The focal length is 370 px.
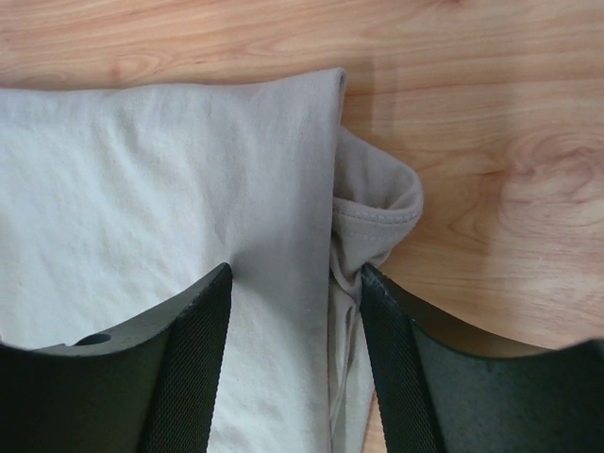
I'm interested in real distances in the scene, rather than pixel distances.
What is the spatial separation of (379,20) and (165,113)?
0.292 ft

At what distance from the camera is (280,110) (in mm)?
127

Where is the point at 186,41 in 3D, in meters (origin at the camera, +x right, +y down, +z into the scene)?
(-0.048, -0.079, 0.157)

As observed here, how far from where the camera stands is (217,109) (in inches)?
5.46

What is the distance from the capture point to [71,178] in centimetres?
17.6

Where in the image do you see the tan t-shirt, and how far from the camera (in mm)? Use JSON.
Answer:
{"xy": [142, 189], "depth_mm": 160}

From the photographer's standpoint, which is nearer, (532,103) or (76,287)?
(532,103)

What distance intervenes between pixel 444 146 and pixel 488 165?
0.052 ft

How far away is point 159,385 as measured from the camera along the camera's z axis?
7.2 centimetres

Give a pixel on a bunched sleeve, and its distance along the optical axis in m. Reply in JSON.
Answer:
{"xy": [377, 203], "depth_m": 0.130}

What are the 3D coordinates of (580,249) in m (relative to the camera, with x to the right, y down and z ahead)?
(0.093, 0.008, 0.118)

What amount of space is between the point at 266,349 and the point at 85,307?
0.111m

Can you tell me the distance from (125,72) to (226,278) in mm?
115

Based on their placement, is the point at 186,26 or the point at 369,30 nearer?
the point at 369,30

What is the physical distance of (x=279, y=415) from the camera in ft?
0.509

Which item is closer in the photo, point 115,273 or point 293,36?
point 293,36

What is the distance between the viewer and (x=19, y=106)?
6.99 inches

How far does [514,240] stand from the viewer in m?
0.125

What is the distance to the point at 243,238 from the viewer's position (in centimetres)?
14.4
